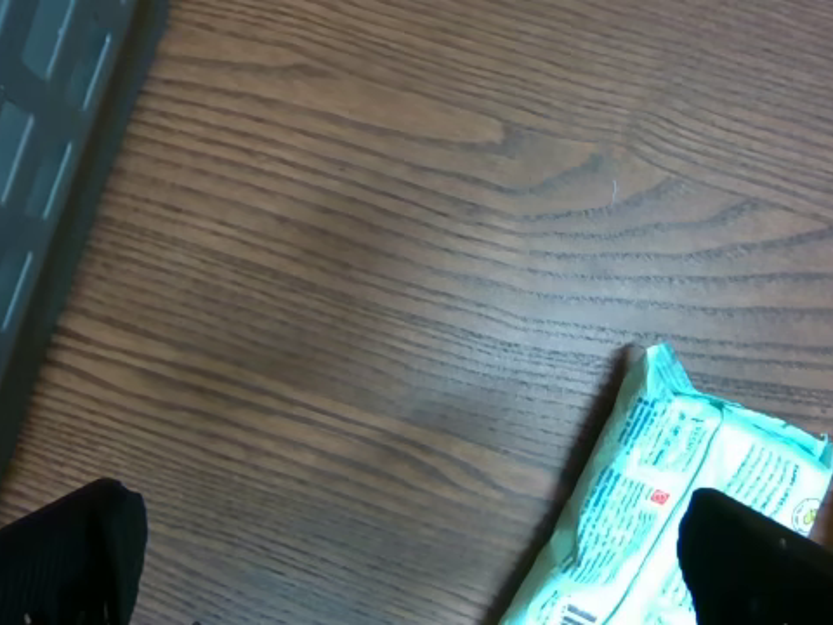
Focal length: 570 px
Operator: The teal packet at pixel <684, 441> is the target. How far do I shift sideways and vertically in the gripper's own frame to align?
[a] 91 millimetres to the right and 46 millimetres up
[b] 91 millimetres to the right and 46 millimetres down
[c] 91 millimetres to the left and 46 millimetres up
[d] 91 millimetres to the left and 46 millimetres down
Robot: [b] 91 millimetres to the right and 46 millimetres down
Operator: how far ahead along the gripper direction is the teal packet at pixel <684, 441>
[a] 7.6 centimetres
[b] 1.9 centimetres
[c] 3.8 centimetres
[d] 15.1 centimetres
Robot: [a] 7.6 centimetres
